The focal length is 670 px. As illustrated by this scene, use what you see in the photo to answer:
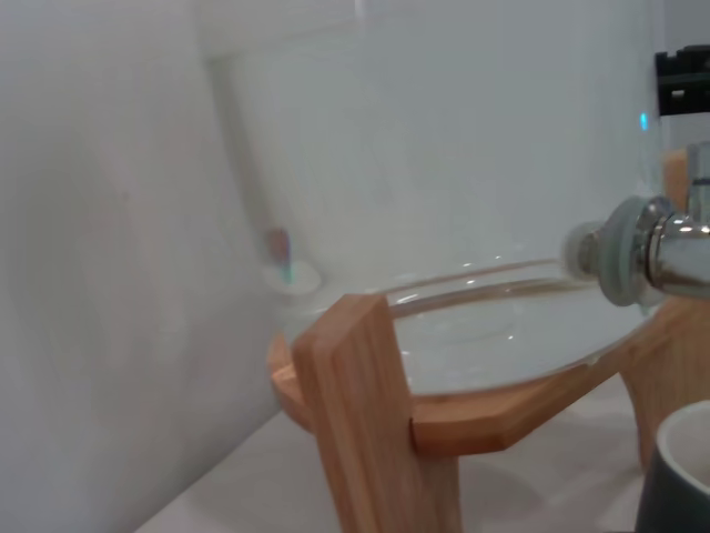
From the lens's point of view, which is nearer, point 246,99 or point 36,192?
point 246,99

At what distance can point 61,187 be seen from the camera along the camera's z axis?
327 mm

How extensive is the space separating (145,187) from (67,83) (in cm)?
6.3

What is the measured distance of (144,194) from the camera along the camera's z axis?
14.25 inches

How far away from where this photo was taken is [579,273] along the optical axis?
0.211m

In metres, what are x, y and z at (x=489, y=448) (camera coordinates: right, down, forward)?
(0.041, 0.052, 0.198)

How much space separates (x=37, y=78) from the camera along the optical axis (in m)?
0.315

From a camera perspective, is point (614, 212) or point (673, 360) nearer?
point (614, 212)

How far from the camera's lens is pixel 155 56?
0.364 metres

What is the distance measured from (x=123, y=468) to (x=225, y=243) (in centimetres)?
13.6

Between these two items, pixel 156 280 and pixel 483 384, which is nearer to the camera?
pixel 483 384

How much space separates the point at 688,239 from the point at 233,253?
275 mm

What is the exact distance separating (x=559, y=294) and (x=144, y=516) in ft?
0.835

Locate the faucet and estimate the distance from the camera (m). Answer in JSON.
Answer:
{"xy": [662, 241], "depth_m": 0.193}

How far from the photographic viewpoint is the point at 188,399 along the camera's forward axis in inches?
15.30

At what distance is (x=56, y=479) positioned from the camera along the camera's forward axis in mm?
332

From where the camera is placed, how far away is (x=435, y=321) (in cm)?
25.8

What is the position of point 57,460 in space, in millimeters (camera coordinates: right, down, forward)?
(-141, 93, 332)
